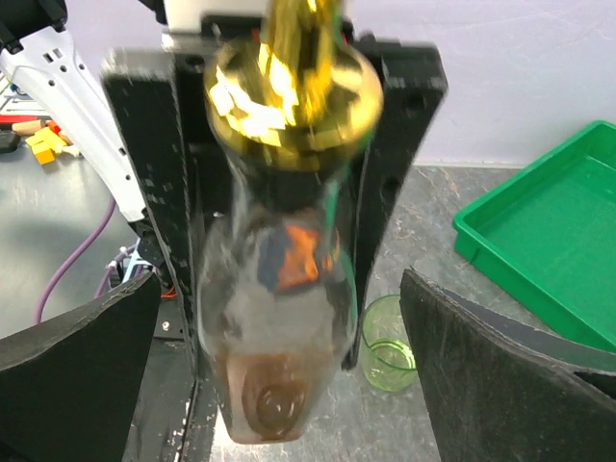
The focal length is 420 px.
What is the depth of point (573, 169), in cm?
68.2
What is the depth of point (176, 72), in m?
0.124
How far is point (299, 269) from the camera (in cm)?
11.1
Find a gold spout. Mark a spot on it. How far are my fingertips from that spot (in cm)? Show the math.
Where the fingertips would meet: at (278, 280), depth ≈ 14.9 cm
Gold spout: at (294, 91), depth ≈ 7.4 cm
Ahead = object depth - fingertip depth = 7.4 - 14.9 = -7.5 cm
Right of the fingertips ≈ 0.4 cm
Down from the fingertips ≈ -4.2 cm
Total distance = sqrt(ahead^2 + right^2 + down^2) = sqrt((-7.5)^2 + 0.4^2 + (-4.2)^2) = 8.6 cm
